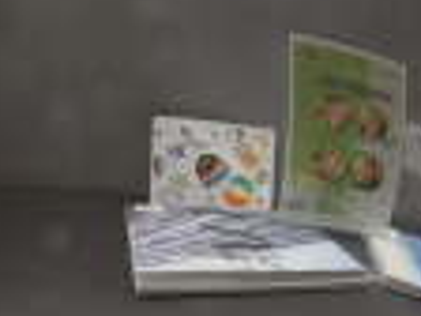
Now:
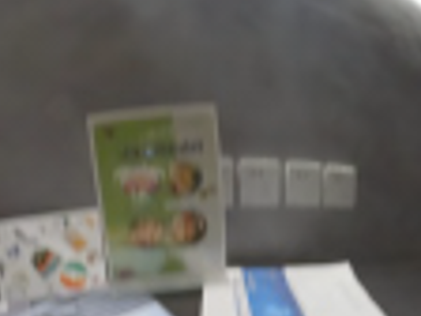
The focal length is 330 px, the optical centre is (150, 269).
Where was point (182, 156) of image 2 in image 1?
[373, 101]
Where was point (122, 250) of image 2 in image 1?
[301, 176]
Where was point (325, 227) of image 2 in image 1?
out of view
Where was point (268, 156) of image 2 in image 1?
out of view
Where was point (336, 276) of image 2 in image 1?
out of view
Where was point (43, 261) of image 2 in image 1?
[208, 169]
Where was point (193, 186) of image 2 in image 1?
[379, 133]
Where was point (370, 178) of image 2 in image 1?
out of view
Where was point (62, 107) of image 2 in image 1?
[250, 19]
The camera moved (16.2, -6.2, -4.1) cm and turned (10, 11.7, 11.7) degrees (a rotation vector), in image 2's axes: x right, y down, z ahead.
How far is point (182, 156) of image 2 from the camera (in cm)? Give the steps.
Same point in image 1: (373, 101)
Lens distortion: too large to triangulate
Depth by eye ≈ 52.3 cm
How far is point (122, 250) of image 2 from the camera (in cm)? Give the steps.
Same point in image 1: (301, 176)
Lens distortion: too large to triangulate
Depth by eye ≈ 57.0 cm
